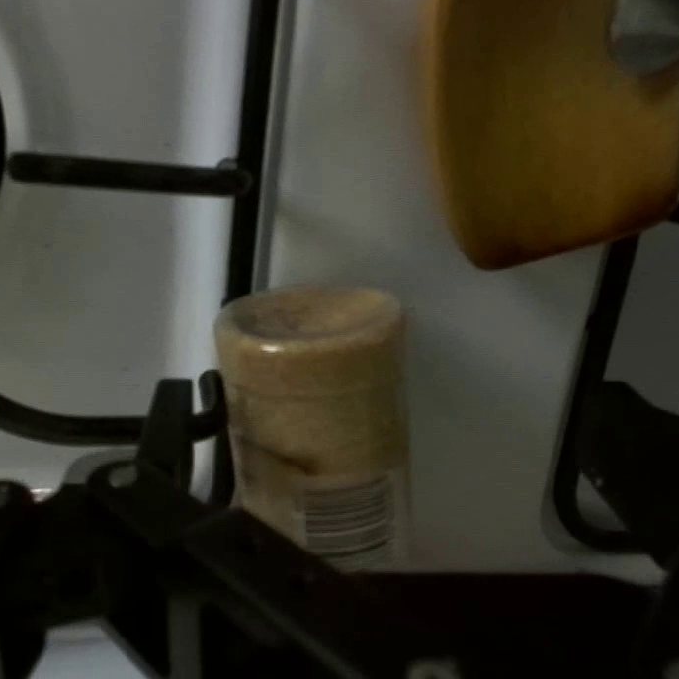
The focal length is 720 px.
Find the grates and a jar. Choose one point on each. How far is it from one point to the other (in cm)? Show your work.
Grates: pixel (125, 174), depth: about 14.8 cm
Jar: pixel (313, 403), depth: about 15.3 cm
Difference in the image plane: about 6.1 cm
Depth difference = 15.3 - 14.8 = 0.5 cm
Straight-line distance = sqrt(difference in the image plane^2 + depth difference^2) = sqrt(6.1^2 + 0.5^2) = 6.1 cm
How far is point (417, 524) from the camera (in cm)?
22.5
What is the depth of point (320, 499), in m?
0.159
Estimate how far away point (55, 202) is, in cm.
19.4
